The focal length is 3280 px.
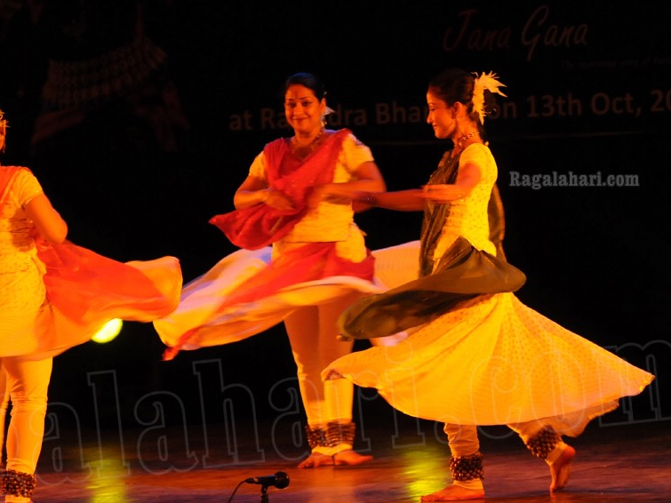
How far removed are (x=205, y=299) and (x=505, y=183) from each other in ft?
12.3

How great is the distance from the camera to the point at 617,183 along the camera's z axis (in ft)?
58.3

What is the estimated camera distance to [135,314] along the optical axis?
1268cm

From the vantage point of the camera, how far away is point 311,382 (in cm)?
1476

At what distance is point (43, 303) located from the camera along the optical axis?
1199 centimetres

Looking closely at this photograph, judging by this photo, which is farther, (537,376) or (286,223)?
(286,223)

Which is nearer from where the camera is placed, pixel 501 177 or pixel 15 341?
pixel 15 341

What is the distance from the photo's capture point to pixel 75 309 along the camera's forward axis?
12058 mm

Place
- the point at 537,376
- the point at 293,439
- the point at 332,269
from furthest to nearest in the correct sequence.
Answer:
the point at 293,439 → the point at 332,269 → the point at 537,376

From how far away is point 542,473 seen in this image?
13309 millimetres

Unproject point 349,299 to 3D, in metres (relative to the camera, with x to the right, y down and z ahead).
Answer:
(0.06, 0.21, 14.55)

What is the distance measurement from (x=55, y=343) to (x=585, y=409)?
1929 mm

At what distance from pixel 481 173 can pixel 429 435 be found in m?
5.54

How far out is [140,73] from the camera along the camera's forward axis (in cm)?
1863

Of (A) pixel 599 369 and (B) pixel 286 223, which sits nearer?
(A) pixel 599 369

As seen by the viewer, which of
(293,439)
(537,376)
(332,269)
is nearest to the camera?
(537,376)

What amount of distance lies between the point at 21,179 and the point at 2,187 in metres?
0.11

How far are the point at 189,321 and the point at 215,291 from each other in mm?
273

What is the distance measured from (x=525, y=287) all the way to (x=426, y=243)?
6.53 m

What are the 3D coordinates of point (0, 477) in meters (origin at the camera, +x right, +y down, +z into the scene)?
(-1.21, 0.82, 11.83)

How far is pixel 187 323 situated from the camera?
14.7 m

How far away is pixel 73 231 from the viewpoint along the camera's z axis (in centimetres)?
1963

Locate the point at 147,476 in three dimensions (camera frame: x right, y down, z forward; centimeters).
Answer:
(-82, 98, 1426)
